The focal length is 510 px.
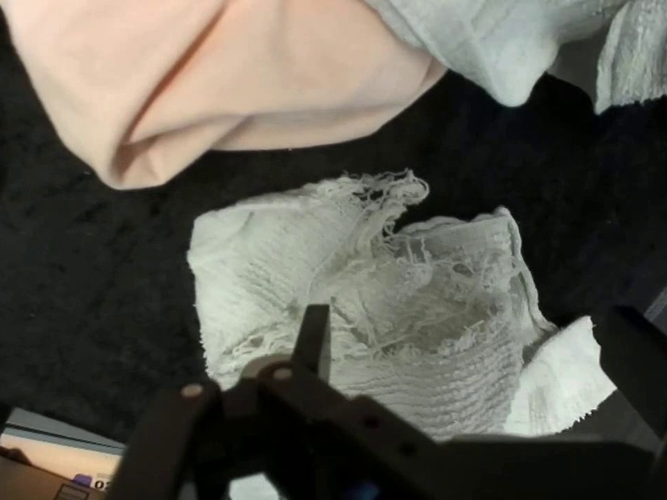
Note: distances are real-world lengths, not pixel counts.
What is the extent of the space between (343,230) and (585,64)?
12.9 centimetres

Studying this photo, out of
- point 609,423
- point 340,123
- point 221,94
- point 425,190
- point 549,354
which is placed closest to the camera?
point 221,94

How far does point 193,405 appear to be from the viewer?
104 mm

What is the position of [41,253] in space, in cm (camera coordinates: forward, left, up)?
(27.0, 14.7, -0.2)

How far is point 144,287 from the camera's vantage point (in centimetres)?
27.8

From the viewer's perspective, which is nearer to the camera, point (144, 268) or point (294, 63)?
point (294, 63)

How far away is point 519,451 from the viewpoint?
9.1 centimetres

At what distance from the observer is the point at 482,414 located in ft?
0.724

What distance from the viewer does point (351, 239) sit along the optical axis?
0.817 ft

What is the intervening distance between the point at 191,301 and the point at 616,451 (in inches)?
9.11

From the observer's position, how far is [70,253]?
270 millimetres

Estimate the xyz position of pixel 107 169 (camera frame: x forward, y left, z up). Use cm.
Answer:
(17.3, 7.4, 2.6)

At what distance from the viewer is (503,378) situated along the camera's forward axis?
223 millimetres

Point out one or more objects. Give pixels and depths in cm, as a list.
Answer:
- peach cloth (239,83): 17.1 cm
- frayed white cloth (411,294): 23.8 cm
- table (509,153): 26.0 cm

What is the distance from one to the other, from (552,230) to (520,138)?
0.187 ft

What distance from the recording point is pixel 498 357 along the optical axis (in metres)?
0.221

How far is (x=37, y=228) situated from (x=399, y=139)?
0.185 metres
